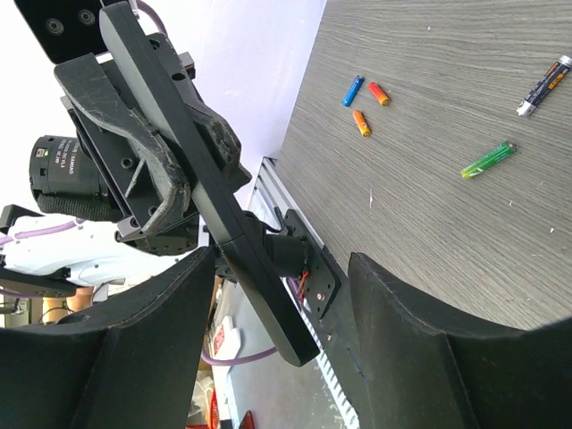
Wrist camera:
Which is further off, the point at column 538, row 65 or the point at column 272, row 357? The point at column 272, row 357.
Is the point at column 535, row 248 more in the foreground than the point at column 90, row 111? No.
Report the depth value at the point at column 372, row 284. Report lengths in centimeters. 10.8 centimeters.
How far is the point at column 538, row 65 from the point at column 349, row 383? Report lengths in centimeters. 35.5 centimeters.
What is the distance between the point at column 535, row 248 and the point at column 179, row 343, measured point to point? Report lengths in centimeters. 24.2 centimeters.
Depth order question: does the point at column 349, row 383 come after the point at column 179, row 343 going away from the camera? Yes.
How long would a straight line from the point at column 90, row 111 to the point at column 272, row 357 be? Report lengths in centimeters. 53.1 centimeters.
